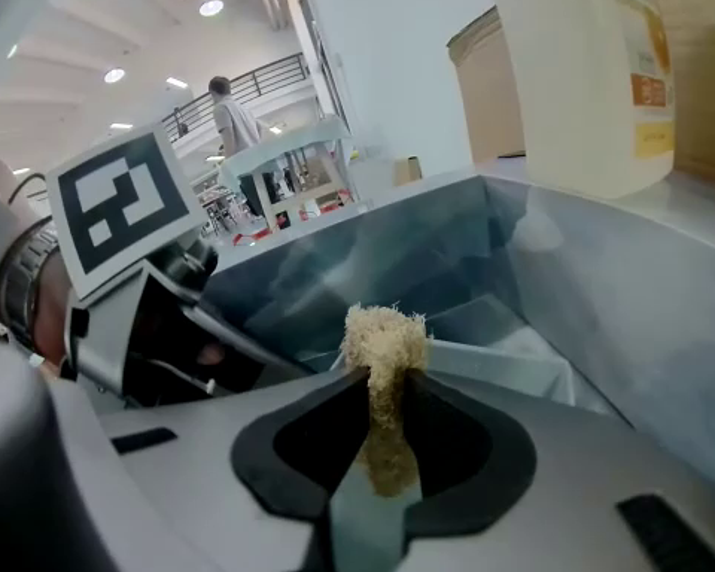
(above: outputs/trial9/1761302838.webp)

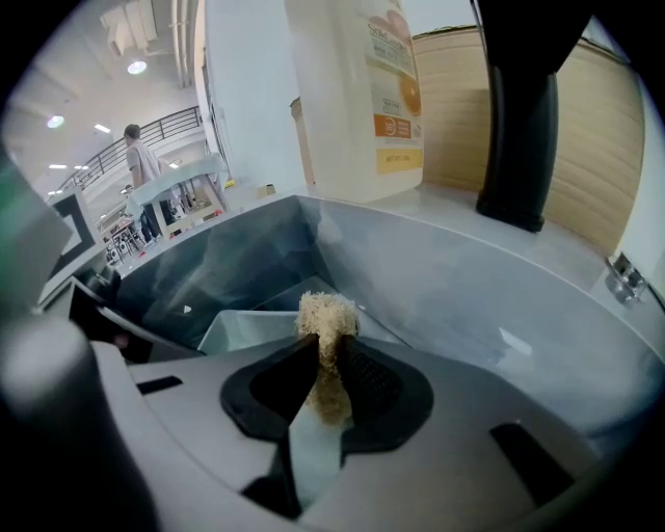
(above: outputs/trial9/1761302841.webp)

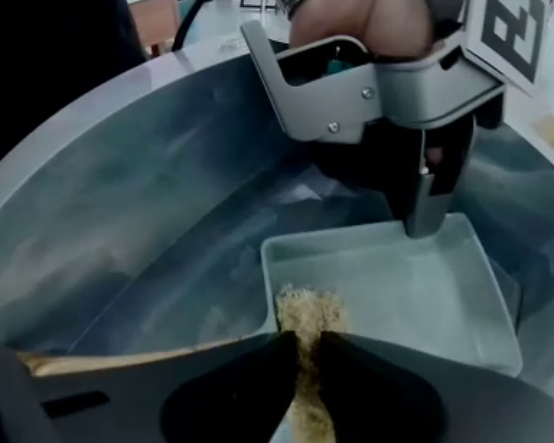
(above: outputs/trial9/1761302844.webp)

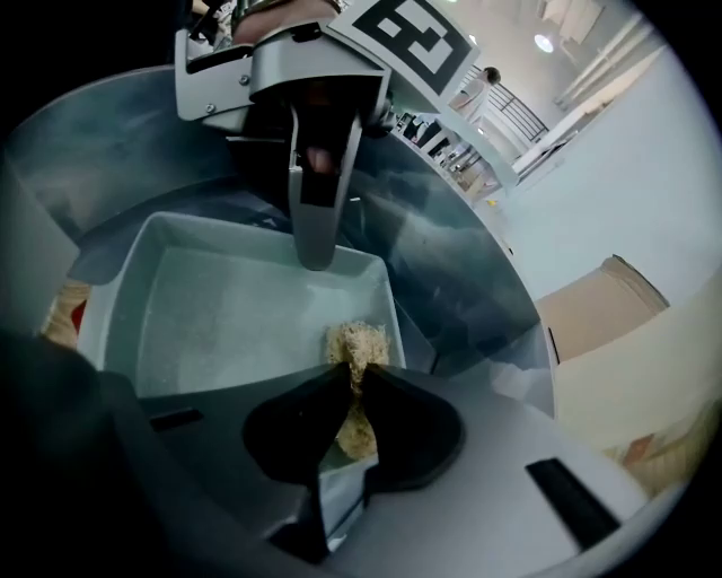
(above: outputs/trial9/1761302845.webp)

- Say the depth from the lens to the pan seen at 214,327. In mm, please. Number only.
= 96
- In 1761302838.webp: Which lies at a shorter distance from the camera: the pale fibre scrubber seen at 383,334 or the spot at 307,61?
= pale fibre scrubber seen at 383,334
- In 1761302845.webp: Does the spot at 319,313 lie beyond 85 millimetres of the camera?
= Yes.
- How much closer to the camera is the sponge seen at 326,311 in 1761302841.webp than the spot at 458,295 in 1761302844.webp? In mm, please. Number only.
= 41
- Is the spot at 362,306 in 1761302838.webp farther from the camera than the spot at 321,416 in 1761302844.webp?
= Yes.
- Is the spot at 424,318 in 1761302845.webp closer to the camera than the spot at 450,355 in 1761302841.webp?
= No.
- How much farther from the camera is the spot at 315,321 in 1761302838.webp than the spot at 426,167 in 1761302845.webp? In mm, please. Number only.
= 93
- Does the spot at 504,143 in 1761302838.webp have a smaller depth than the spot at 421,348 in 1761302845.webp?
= No.
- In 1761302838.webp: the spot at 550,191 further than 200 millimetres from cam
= No.
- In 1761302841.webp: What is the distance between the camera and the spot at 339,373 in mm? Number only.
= 101
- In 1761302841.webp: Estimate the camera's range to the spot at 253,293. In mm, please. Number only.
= 203
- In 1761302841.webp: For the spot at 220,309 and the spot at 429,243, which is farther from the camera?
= spot at 220,309
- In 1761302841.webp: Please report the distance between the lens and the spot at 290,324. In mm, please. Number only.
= 153
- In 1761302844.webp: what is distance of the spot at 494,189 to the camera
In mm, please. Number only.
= 145
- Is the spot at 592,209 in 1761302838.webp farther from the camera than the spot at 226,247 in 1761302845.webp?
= No.
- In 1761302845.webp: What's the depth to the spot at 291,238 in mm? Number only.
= 121
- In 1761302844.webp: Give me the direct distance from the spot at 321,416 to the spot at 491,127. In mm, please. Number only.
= 174
